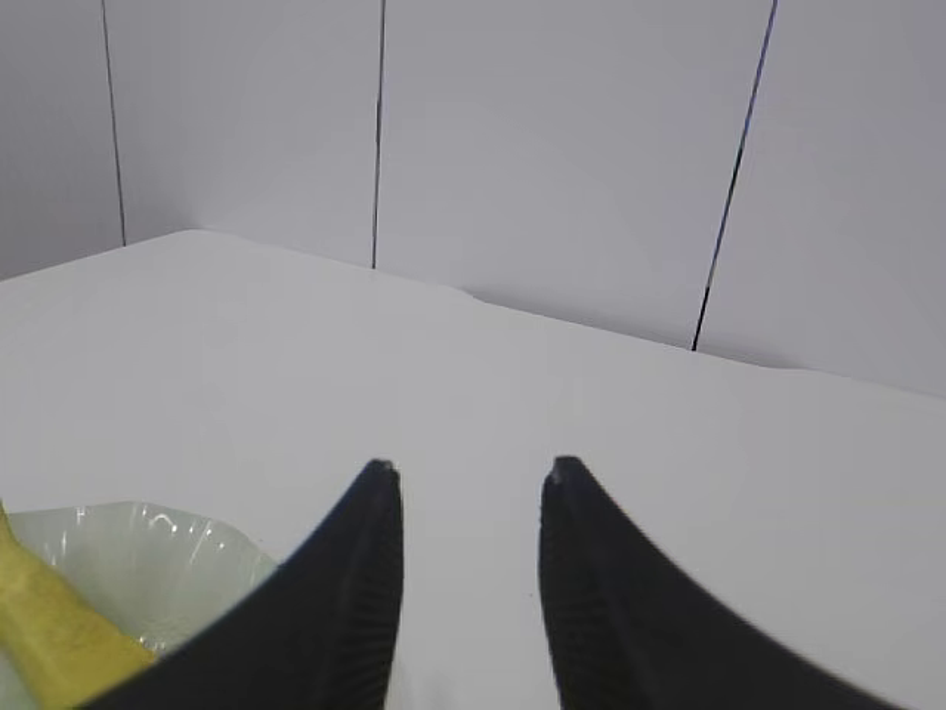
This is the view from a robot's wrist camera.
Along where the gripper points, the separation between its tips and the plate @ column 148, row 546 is 19cm.
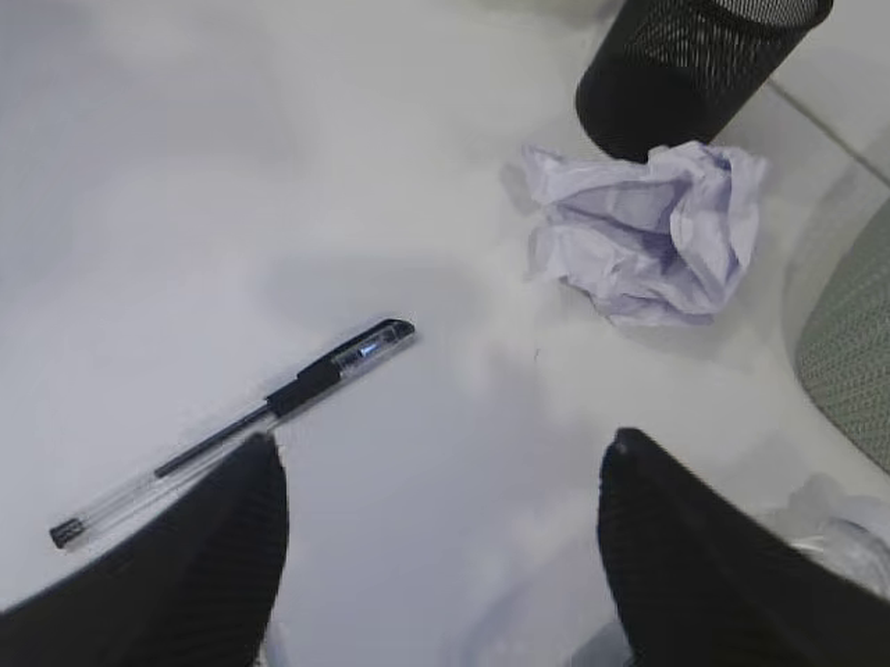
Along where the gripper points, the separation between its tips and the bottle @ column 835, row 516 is 12cm.
